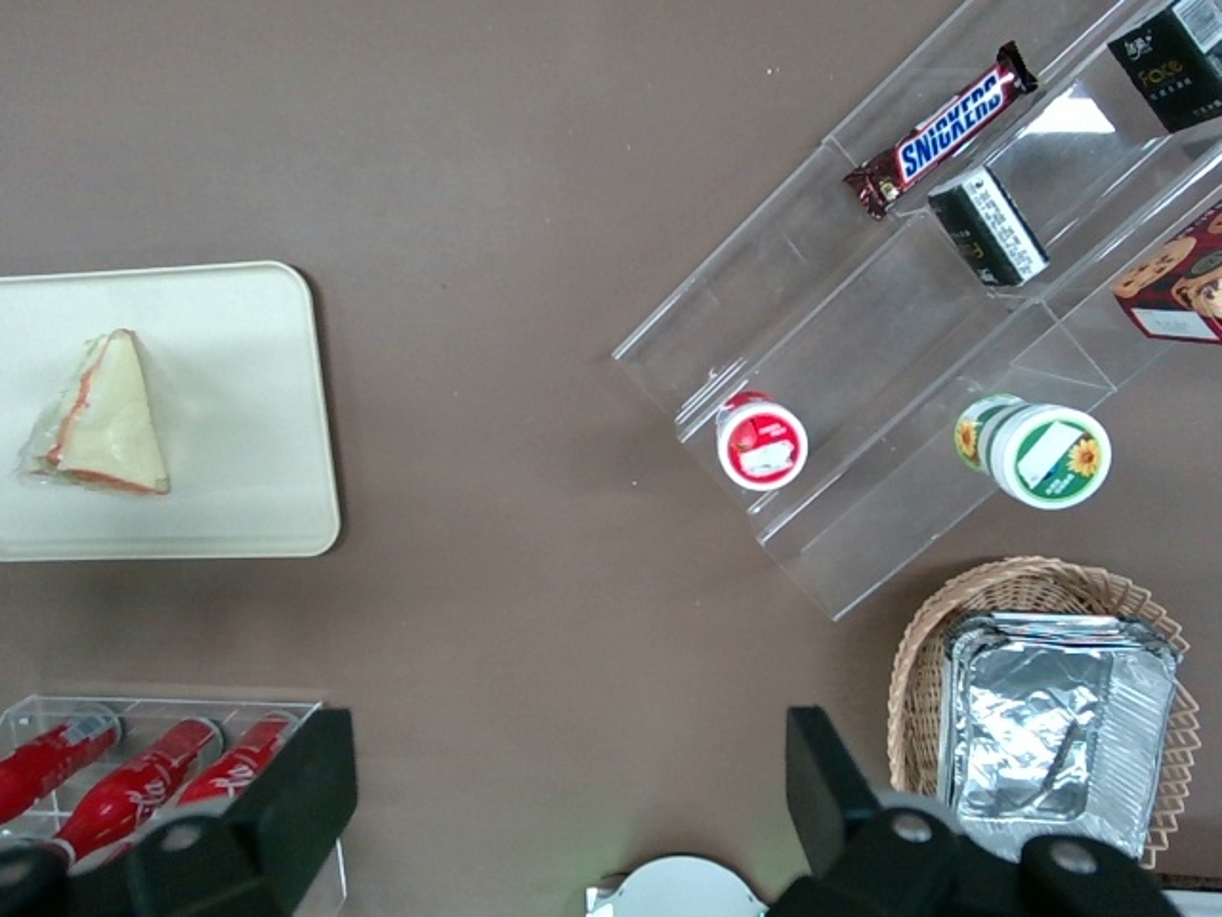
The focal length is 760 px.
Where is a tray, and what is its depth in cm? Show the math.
Pixel: (231, 400)
Endpoints: (168, 269), (171, 559)
Size in pixels = √((171 - 168)² + (559 - 269)²) = 290 px
Physical size ≈ 24.7 cm
Depth = focal length × physical size / size in pixels = 760 × 24.7 / 290 = 64.7 cm
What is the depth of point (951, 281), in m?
0.57
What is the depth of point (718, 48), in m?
0.54
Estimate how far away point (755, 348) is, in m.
0.59
